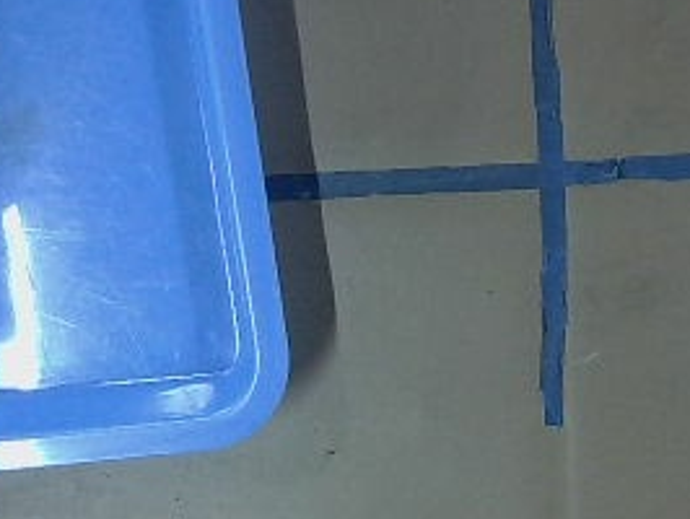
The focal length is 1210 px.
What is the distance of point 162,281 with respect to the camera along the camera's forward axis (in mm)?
492

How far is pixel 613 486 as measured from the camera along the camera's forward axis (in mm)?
483

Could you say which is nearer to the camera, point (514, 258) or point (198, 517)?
point (514, 258)

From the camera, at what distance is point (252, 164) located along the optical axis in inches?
17.71

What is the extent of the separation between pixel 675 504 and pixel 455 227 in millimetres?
146

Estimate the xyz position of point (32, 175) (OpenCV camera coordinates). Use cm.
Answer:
(-12.2, -3.3, 49.2)

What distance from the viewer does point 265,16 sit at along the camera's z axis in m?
0.472

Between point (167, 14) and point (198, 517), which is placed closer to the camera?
point (167, 14)

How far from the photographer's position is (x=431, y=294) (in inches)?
18.91

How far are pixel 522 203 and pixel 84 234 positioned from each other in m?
0.174

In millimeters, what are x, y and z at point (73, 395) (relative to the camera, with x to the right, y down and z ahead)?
(-110, 56, 502)

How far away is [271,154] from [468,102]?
7.9 cm

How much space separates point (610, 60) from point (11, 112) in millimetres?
233

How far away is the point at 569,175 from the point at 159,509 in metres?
0.219

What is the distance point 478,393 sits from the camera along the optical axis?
484 millimetres

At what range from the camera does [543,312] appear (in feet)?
1.561

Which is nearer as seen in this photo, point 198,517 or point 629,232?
point 629,232

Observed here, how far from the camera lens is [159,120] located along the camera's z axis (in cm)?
48.3

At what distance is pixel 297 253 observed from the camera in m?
0.484

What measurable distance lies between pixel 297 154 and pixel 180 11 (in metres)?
0.069

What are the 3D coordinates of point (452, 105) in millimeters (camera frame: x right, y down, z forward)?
(42, -59, 468)
